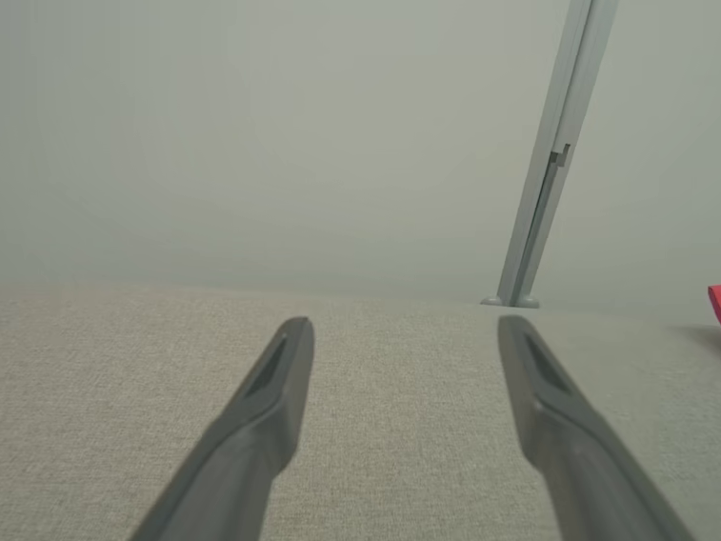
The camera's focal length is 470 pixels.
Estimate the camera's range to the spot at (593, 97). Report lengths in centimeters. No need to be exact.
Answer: The camera is 66 centimeters from the spot at (593, 97).
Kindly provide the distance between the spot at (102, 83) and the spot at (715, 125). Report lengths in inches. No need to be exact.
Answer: The distance is about 35 inches.
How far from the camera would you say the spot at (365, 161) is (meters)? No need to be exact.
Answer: It's about 0.68 meters away.
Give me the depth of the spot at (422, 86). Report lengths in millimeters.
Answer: Its depth is about 640 millimeters.
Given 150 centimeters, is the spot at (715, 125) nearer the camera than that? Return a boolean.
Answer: true
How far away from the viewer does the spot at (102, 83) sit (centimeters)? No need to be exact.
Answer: The depth is 62 centimeters.
